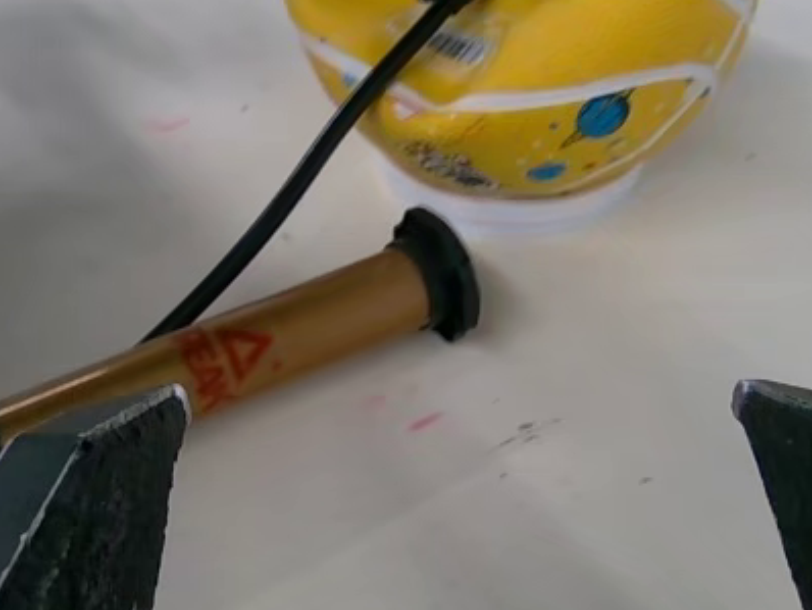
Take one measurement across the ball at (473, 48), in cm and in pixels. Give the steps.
Physical size ~ 14.9 cm
Edge pixels: (305, 48), (739, 48)
Apparent size = 739 - 305 = 434 px
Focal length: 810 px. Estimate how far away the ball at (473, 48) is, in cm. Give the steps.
Depth = focal length * physical size / apparent size = 810 * 14.9 / 434 = 27.8 cm
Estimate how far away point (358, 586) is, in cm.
22.2
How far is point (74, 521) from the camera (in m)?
0.07
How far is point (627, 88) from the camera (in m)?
0.25
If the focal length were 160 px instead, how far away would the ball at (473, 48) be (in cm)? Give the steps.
Depth = focal length * physical size / apparent size = 160 * 14.9 / 434 = 5.5 cm
